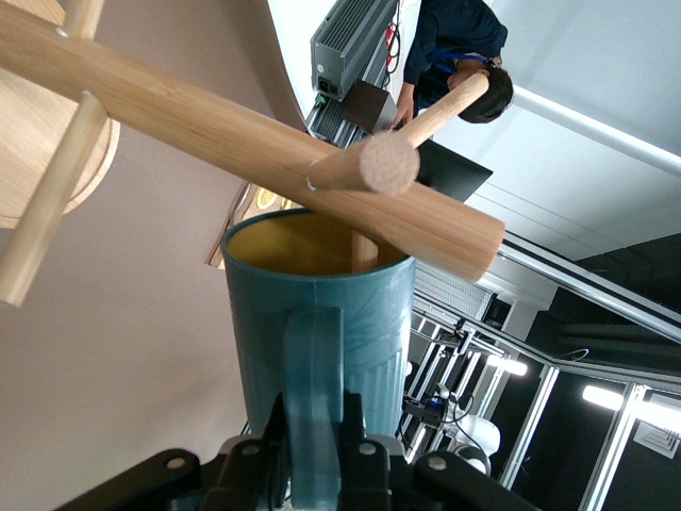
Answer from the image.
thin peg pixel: (366, 250)
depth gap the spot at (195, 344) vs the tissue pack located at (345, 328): No tissue pack visible.
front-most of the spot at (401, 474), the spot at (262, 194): The spot at (401, 474).
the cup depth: 12.7 cm.
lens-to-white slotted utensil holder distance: Not in this picture.
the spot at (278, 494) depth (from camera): 12.5 cm.
